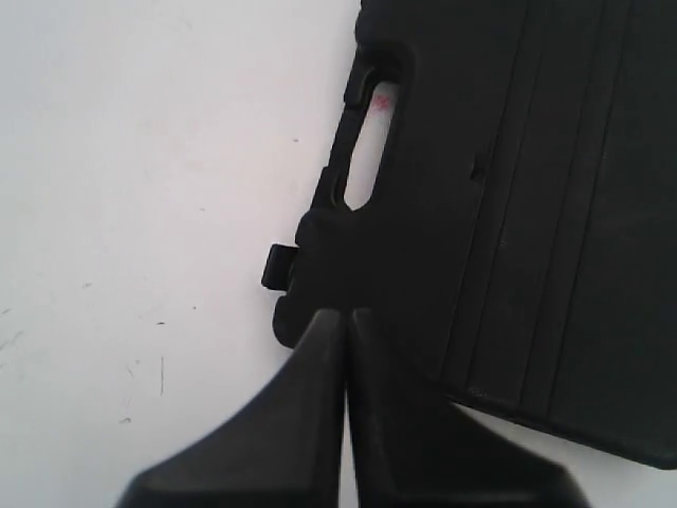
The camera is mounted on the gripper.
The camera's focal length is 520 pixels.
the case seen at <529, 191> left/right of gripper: right
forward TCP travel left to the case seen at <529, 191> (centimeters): 15.8
